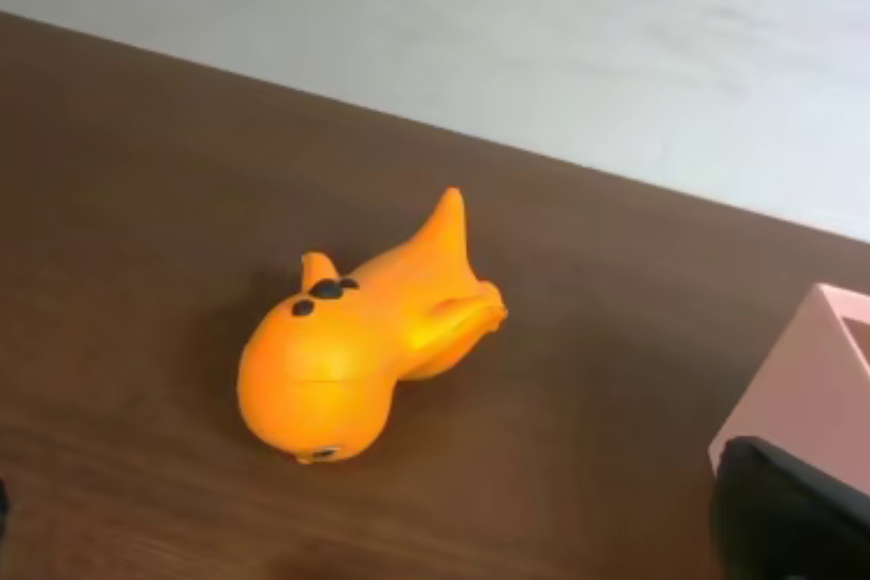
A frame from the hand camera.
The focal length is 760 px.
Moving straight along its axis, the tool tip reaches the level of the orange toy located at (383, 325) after 18 cm.
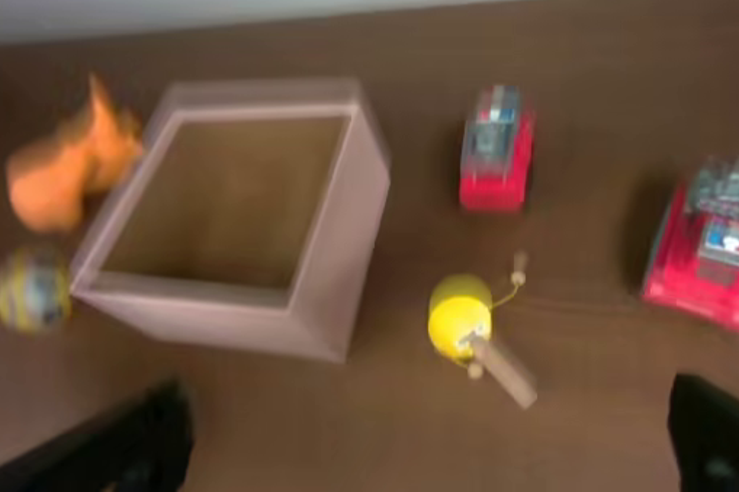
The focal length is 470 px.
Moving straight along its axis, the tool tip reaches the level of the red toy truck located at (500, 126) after 30 cm.
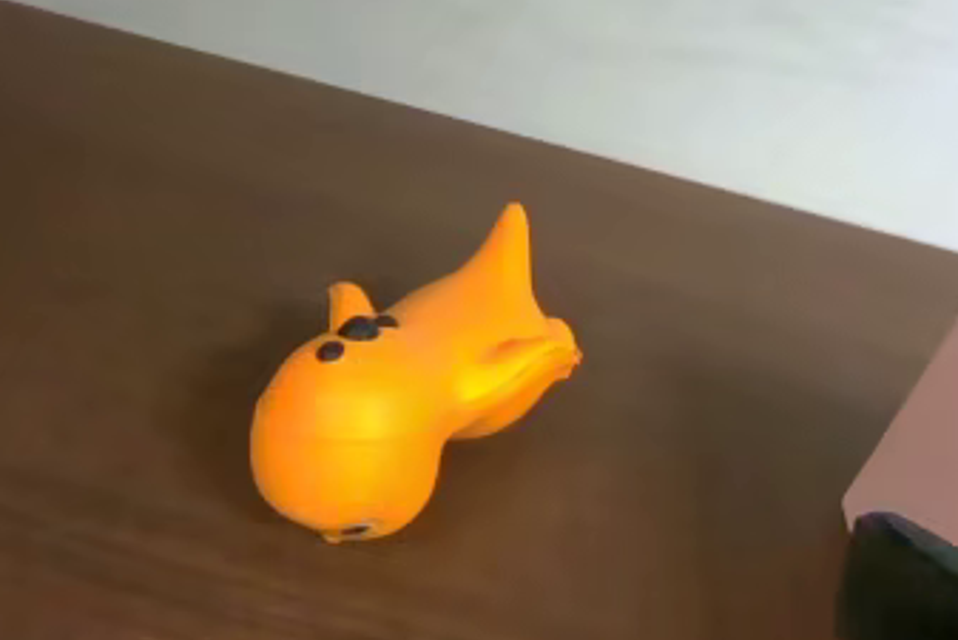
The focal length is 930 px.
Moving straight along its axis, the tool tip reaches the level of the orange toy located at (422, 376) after 18 cm.
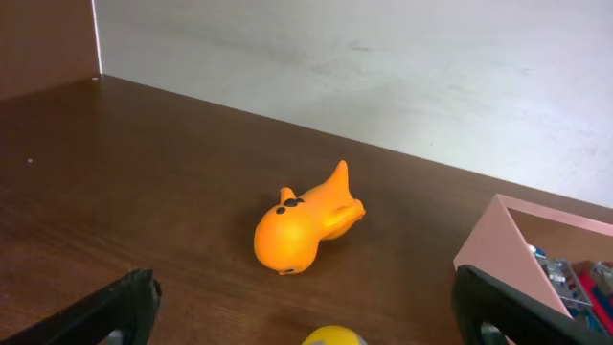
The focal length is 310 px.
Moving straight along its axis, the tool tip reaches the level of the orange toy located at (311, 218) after 18 cm.
